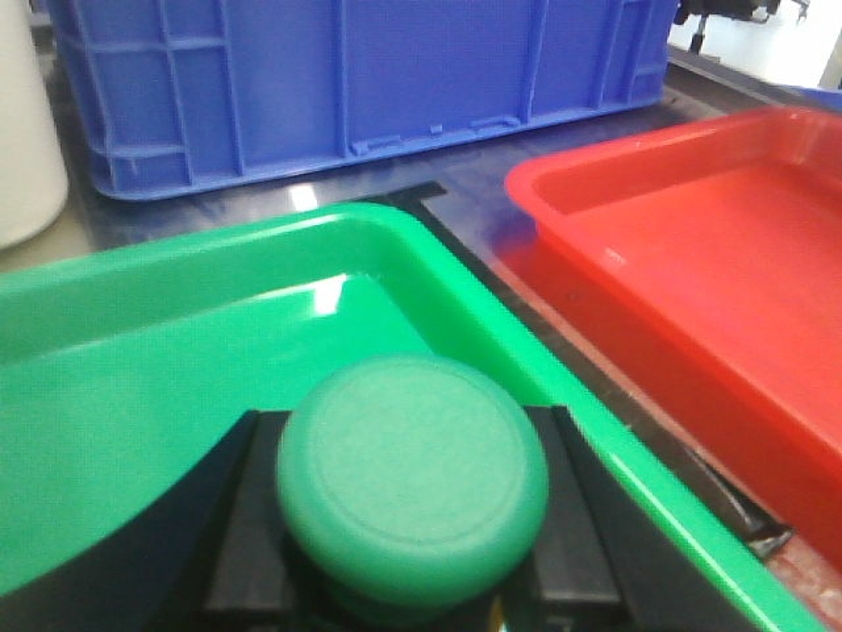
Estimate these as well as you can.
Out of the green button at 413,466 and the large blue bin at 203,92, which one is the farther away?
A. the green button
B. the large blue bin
B
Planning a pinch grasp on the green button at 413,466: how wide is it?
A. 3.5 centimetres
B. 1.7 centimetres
A
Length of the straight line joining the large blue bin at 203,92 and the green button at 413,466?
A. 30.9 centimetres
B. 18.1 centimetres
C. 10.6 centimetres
A
